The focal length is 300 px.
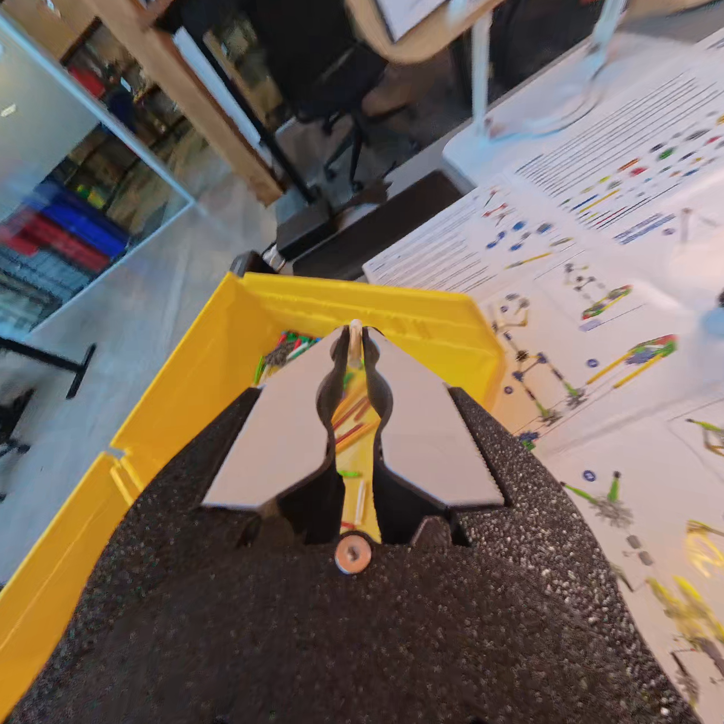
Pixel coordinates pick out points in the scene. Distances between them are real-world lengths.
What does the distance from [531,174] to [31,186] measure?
476.6cm

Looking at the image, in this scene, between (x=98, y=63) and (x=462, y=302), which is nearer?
(x=462, y=302)

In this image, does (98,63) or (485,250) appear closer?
(485,250)

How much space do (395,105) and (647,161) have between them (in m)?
2.497

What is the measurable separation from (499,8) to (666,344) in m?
1.892

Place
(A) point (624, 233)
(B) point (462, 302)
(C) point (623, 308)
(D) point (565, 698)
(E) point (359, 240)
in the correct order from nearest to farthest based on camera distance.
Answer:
(D) point (565, 698)
(B) point (462, 302)
(C) point (623, 308)
(A) point (624, 233)
(E) point (359, 240)

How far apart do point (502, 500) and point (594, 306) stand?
0.243 meters

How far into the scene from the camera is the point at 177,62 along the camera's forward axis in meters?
1.635

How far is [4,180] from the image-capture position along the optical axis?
2996 millimetres

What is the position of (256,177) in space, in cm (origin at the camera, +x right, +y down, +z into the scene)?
(-75.3, -131.6, 216.1)

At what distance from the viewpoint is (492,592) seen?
0.156 feet

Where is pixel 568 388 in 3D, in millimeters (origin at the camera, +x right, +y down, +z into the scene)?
(151, 19, 222)

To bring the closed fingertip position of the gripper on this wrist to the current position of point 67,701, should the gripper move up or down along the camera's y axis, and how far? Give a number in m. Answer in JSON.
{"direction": "down", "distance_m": 0.058}

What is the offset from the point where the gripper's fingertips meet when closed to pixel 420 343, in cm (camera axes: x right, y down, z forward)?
(4.7, 0.0, 9.1)

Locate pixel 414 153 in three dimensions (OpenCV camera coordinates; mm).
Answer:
(299, -1186, 1726)

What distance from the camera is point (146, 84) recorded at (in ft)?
15.698

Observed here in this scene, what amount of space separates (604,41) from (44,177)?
4.681 meters

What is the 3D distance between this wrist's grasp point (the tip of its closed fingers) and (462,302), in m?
0.068

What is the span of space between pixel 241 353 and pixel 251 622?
1.152 ft

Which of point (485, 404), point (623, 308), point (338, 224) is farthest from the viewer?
point (338, 224)

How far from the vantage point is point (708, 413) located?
0.181 meters

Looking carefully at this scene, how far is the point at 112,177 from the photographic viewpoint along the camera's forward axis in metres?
4.179

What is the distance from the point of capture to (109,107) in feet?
12.023

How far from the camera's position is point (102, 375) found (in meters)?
2.394

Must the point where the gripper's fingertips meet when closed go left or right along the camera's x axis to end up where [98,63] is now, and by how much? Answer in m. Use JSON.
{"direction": "left", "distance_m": 3.041}

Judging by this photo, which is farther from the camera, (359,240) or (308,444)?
(359,240)

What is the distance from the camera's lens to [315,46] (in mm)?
1625
